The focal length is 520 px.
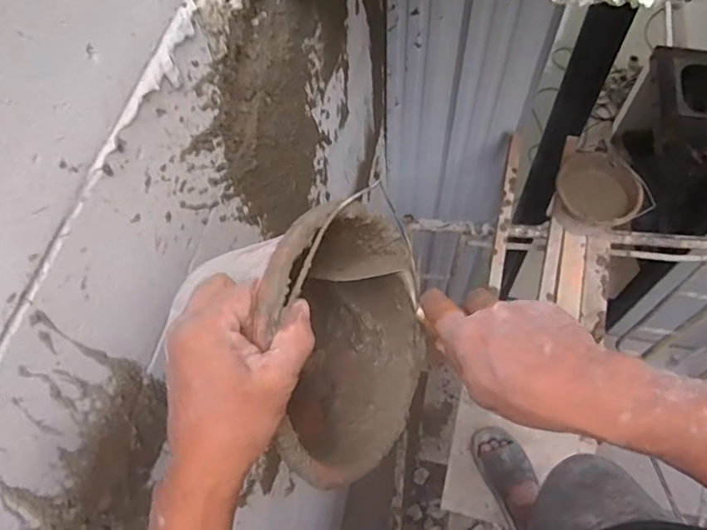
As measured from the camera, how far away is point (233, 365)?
32.3cm

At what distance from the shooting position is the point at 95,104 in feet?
1.396

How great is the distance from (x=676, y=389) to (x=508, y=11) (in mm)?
1442

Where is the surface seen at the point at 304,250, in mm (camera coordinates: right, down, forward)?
(-37, -11, 396)

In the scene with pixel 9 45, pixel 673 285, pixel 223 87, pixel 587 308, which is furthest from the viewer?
pixel 673 285

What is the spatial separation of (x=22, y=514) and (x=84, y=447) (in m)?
0.071

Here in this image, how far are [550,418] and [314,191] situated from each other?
868 mm

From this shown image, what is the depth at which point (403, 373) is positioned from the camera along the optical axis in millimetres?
553

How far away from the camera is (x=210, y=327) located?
1.066 feet

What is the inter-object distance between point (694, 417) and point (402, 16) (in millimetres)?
1544

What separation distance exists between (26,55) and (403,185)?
1990 millimetres

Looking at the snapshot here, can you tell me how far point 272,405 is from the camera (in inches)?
12.97

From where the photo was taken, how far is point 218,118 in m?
0.632

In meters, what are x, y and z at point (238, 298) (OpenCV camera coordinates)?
(-0.074, 0.022, 0.342)

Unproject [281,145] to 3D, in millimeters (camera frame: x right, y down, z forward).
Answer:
(-117, -195, 853)

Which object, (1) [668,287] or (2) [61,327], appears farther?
(1) [668,287]

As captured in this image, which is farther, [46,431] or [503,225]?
[503,225]

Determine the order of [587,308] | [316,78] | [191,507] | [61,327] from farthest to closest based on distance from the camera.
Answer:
[587,308]
[316,78]
[61,327]
[191,507]

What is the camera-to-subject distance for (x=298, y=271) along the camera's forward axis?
0.382m

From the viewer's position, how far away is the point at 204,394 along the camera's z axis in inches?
12.45

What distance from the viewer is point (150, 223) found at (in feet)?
1.736

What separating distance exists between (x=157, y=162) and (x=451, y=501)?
1156 millimetres

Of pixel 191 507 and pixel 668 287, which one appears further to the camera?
pixel 668 287
